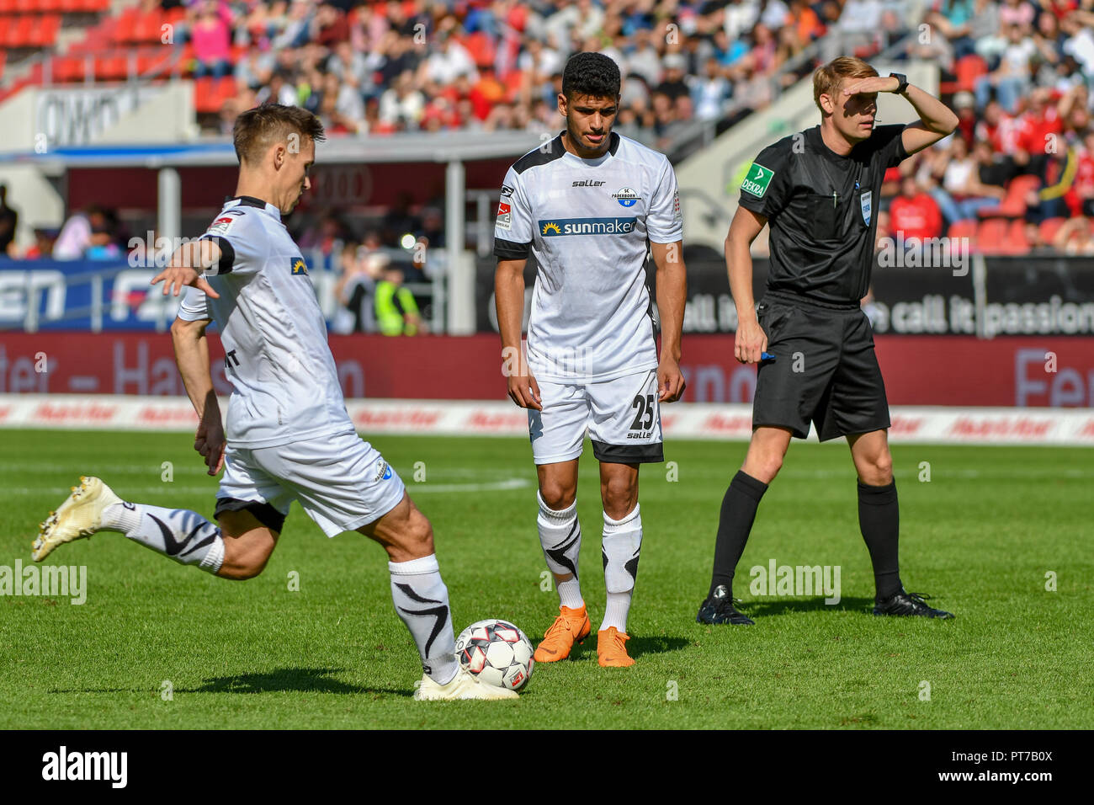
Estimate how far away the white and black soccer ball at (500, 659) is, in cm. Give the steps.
Edge pixels: (456, 652), (533, 652)
Physical size ≈ 28.2 cm
Size in the image = 533 - 456 = 77 px
Focal length ≈ 1670 px
Distance = focal length × physical size / size in the image = 1670 × 28.2 / 77 = 611.6 cm
